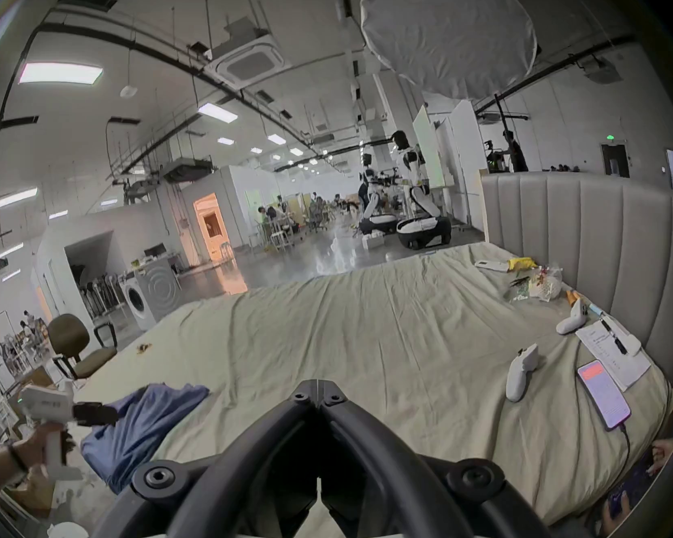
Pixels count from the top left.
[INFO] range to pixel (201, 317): 1.010 meters
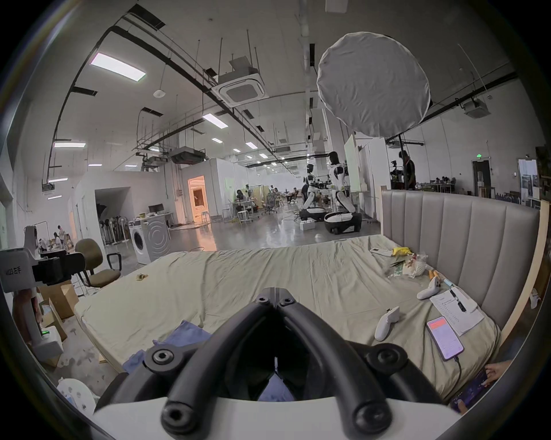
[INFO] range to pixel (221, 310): 0.562 meters
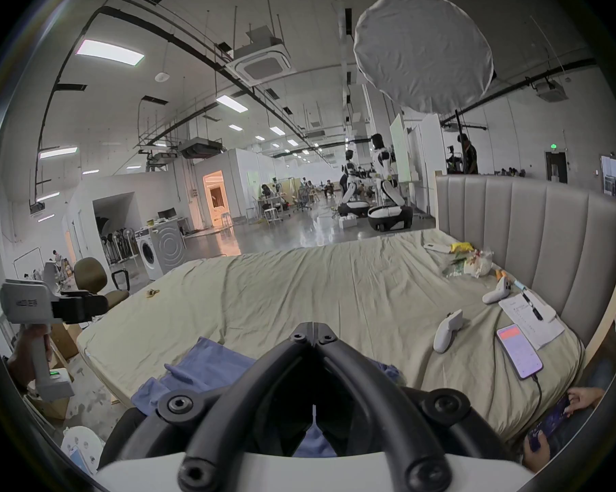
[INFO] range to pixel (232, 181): 6.455 meters
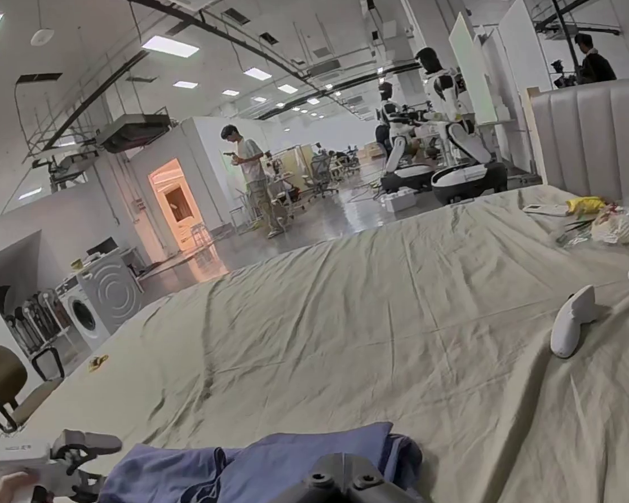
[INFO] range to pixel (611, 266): 0.426 meters
